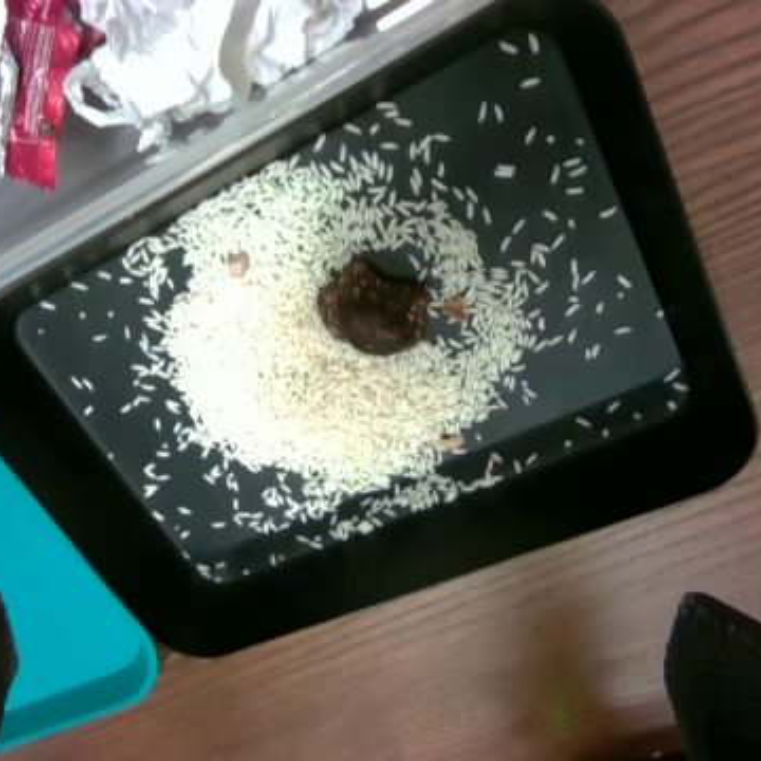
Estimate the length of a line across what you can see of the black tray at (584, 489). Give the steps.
Real span ≈ 28.0 cm
Edge pixels: (5, 457), (683, 219)
Span in the image = √((683 − 5)² + (457 − 219)²) = 719 px
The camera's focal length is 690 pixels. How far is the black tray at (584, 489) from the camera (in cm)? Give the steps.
Distance = focal length × real span ÷ span in the image = 690 × 28.0 ÷ 719 = 26.9 cm
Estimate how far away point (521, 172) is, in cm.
24.9
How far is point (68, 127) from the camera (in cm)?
25.4
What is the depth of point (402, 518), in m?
0.322
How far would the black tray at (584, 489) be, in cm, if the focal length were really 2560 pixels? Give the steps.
Distance = focal length × real span ÷ span in the image = 2560 × 28.0 ÷ 719 = 99.7 cm
